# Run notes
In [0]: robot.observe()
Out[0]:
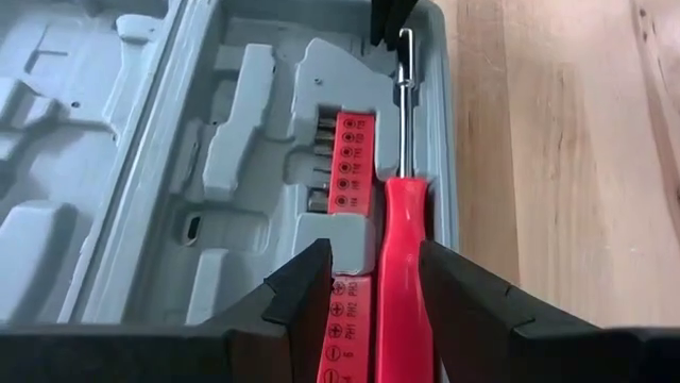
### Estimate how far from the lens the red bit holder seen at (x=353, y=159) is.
approx. 14.2 cm

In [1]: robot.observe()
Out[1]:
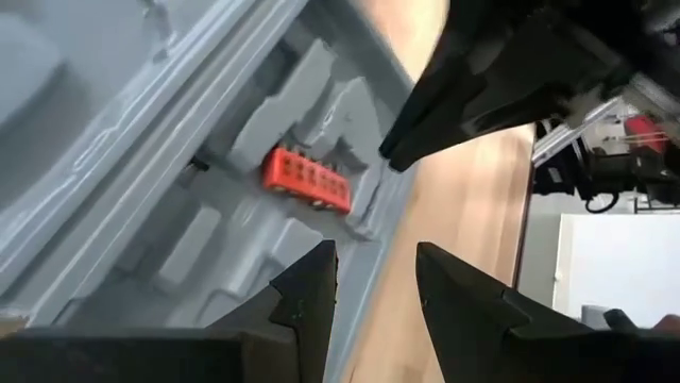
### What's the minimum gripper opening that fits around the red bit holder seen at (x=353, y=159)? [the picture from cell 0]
approx. 1.8 cm

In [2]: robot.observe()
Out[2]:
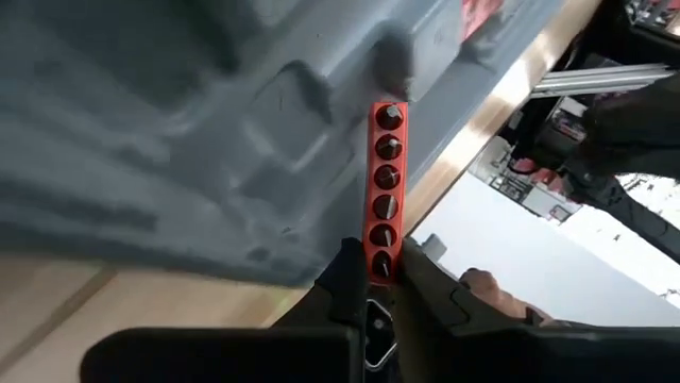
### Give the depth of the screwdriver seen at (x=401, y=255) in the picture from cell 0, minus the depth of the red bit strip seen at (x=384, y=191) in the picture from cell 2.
2.5 cm

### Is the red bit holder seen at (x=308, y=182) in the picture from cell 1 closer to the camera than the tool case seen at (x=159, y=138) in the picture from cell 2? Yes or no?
no

